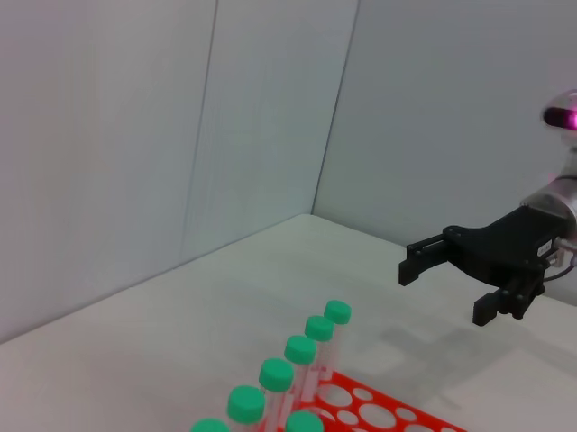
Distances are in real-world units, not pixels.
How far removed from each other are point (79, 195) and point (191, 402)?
217 mm

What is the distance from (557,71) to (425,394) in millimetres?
518

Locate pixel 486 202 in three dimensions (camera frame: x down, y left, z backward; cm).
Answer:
(-2.5, -32.2, -87.6)

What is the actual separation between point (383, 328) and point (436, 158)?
353 mm

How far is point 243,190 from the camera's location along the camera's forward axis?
780mm

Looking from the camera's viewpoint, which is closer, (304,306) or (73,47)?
(73,47)

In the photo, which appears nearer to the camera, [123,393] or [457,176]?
[123,393]

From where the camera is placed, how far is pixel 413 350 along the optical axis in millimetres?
627

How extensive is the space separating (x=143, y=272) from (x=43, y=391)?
0.709 feet

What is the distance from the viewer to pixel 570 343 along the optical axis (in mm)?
722

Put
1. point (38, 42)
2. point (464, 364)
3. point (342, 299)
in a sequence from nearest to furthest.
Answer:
point (38, 42), point (464, 364), point (342, 299)

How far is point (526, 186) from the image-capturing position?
33.22 inches

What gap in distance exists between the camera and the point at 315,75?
0.84 metres

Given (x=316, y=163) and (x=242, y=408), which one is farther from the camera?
(x=316, y=163)

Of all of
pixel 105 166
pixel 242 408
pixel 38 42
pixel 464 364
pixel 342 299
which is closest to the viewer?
pixel 242 408

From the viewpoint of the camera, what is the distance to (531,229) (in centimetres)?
48.6

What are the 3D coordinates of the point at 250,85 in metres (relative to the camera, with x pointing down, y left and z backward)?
(-0.168, 0.041, -0.696)

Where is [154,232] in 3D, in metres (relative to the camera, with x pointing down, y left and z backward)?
(0.017, 0.149, -0.640)

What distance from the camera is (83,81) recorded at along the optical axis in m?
0.47

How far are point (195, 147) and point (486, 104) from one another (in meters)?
0.47

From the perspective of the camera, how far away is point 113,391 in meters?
0.46

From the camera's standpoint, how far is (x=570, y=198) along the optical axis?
0.50 metres

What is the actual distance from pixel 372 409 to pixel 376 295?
1.055 feet
